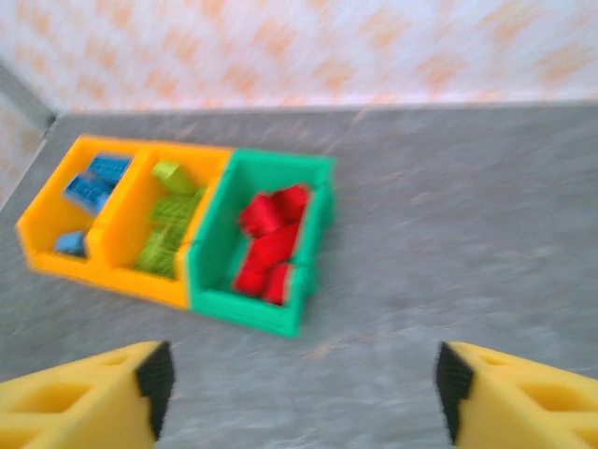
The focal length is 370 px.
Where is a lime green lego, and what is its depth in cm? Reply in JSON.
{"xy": [169, 172], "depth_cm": 44.7}
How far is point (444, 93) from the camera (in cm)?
50.9
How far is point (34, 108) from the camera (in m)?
0.681
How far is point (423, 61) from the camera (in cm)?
47.8
